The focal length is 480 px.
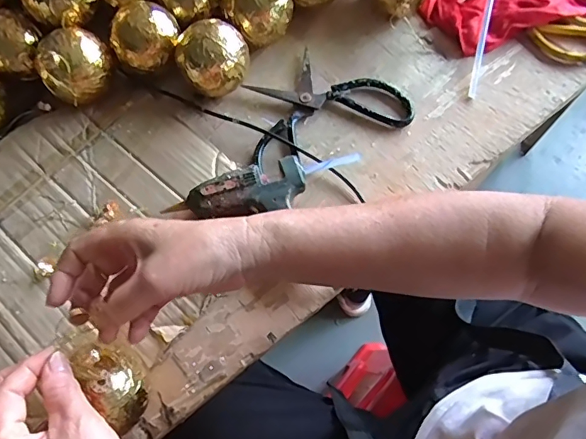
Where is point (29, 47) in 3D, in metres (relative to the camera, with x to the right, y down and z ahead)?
(-0.273, -0.179, 0.492)

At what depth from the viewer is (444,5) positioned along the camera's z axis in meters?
0.562

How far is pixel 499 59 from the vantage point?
54.1 cm

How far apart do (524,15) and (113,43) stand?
1.486ft

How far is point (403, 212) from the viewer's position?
33.1 cm

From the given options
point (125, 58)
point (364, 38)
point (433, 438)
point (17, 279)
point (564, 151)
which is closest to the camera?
point (433, 438)

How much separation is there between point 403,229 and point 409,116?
23.0 centimetres

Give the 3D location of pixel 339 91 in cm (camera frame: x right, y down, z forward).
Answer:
(5.1, -14.0, 52.3)

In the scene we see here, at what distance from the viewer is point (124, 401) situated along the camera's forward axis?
0.346 meters

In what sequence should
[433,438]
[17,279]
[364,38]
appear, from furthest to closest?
[364,38] → [17,279] → [433,438]

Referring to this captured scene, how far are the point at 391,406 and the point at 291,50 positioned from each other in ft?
1.520

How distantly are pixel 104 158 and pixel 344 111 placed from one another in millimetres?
261

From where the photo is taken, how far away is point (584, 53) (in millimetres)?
538

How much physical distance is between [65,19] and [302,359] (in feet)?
3.213

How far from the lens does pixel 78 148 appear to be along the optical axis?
0.502 m

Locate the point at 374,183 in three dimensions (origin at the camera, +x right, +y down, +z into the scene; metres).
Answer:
(0.082, -0.036, 0.487)

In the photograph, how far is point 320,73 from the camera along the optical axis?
545 millimetres

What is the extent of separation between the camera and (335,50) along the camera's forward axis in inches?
22.09

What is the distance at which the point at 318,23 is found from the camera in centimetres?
57.9

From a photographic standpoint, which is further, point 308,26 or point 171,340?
point 308,26

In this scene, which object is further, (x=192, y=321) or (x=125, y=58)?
(x=125, y=58)

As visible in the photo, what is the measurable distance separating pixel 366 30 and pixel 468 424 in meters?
0.438

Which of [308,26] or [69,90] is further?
[308,26]
